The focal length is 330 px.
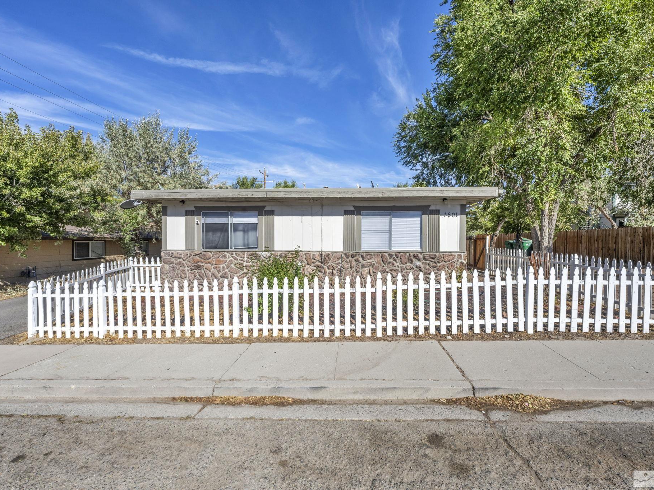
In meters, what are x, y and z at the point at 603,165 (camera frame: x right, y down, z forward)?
(6.95, -1.99, 8.15)

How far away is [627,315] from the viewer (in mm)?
6325

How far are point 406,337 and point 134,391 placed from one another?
12.9 feet

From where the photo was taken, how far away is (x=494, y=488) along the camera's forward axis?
2.37 meters

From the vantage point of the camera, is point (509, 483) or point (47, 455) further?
point (47, 455)

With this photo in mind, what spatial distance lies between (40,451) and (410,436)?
10.7 ft

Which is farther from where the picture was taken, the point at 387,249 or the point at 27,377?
the point at 387,249

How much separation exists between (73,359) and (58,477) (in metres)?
2.77

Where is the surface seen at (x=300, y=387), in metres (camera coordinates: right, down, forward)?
(-0.29, 1.66, 3.87)

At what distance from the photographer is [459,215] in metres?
10.5

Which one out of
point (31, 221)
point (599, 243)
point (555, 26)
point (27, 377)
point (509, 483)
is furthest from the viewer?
point (599, 243)

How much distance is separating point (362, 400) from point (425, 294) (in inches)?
215

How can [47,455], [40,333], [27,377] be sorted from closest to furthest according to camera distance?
[47,455], [27,377], [40,333]

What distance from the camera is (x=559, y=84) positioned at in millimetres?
7417

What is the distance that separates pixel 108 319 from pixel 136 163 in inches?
597

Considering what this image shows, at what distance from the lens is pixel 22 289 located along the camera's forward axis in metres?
11.7

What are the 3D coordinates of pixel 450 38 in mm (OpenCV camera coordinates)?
(5241, -8715, 13876)

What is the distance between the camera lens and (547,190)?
8061mm

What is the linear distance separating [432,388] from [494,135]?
7544 mm

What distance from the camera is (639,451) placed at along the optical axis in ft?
8.91

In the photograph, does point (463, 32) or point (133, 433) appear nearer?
point (133, 433)

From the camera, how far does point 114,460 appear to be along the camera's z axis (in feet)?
9.30

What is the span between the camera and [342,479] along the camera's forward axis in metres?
2.53
